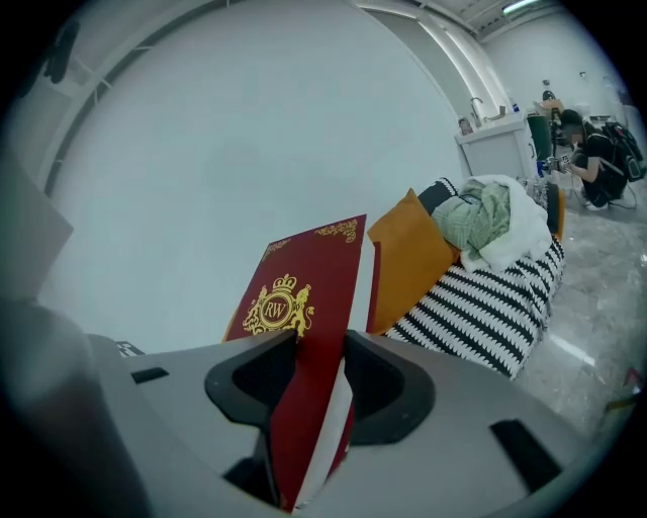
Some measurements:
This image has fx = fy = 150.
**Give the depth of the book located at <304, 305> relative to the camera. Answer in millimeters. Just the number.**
123

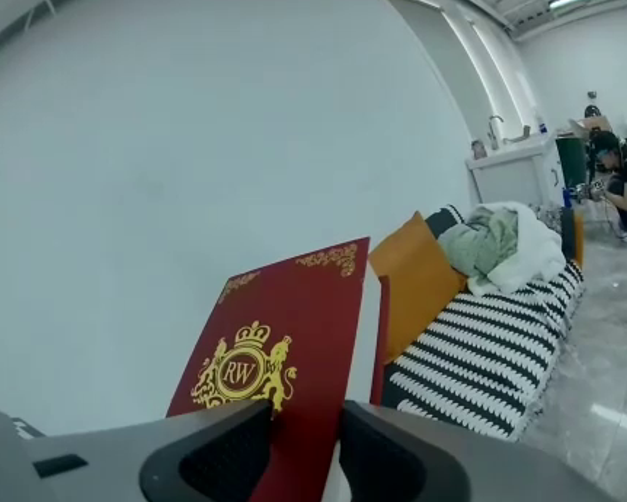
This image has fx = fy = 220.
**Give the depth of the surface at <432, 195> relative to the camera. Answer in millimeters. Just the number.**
1113

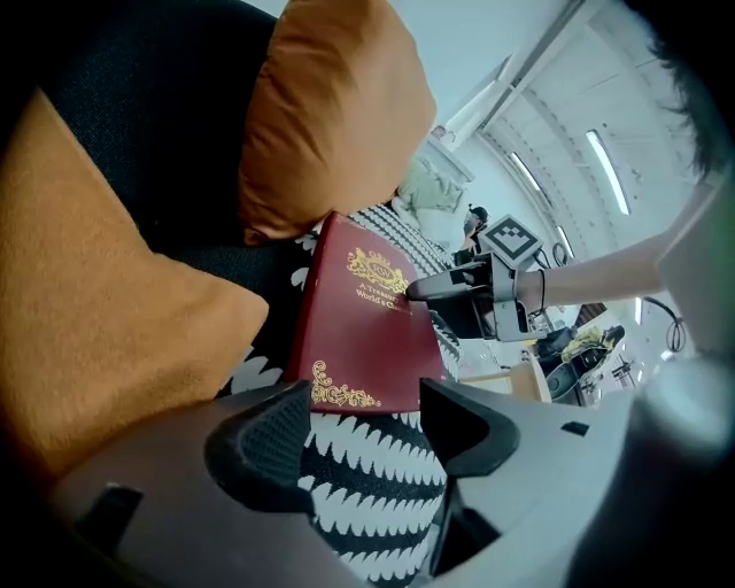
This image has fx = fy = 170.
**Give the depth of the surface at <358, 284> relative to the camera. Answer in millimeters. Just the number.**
198

